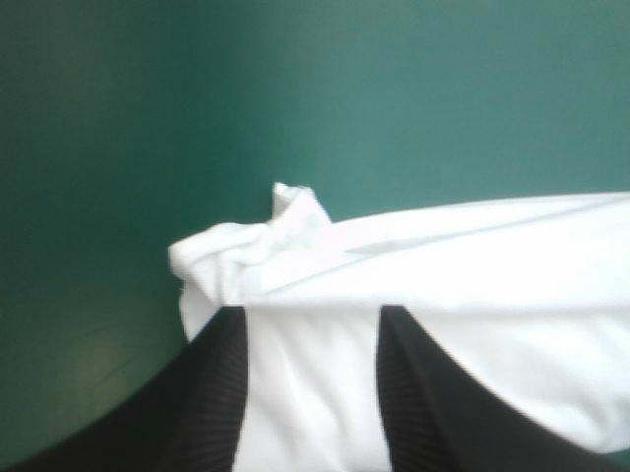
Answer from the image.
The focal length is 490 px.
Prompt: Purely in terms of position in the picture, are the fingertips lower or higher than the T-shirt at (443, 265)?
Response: Lower.

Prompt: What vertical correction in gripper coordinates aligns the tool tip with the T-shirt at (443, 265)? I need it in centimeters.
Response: 6.0 cm down.

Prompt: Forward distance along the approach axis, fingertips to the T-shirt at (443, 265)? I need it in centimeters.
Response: Approx. 15.7 cm.

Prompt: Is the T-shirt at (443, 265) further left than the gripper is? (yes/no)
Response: No.

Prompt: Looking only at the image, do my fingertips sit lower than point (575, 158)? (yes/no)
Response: Yes.

